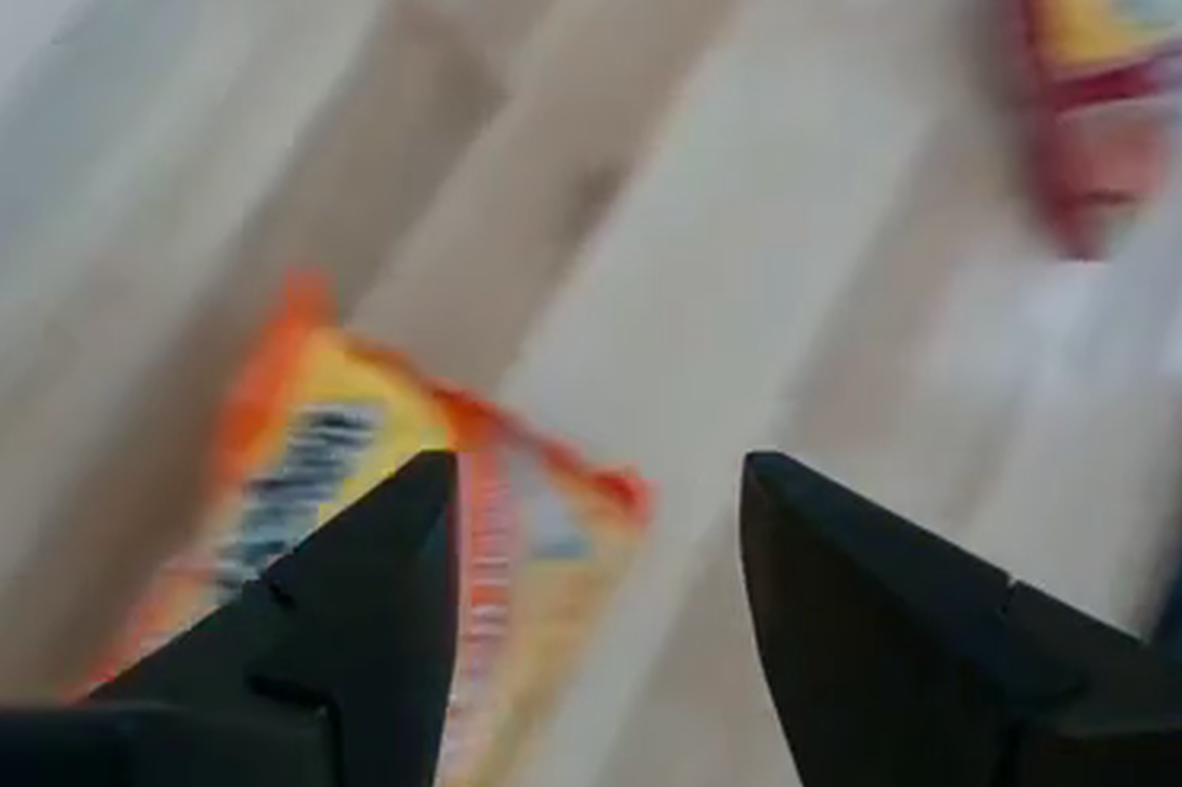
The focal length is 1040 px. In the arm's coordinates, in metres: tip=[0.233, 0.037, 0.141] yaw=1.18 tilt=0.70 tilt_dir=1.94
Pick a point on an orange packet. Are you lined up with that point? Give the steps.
Orange packet: pixel (339, 473)
Going straight down, the gripper lands at: (276, 478)
Offset right in the picture ≈ 0.013 m
Offset up in the picture ≈ 0.001 m
Picture right, in the arm's axes = (cos(yaw), sin(yaw)) = (cos(1.18), sin(1.18)) = (0.381, 0.925)
Picture up, in the arm's axes = (-sin(yaw), cos(yaw)) = (-0.925, 0.381)
Move = offset right · picture right + offset up · picture up = 0.013 · (0.381, 0.925) + 0.001 · (-0.925, 0.381) = (0.004, 0.012) m
Target = tip + move = (0.233, 0.037) + (0.004, 0.012) = (0.237, 0.049) m
Distance to move = √(0.004² + 0.012²) = 0.013 m
Lined up (within 0.02 m)? 0.013 < 0.02, so yes
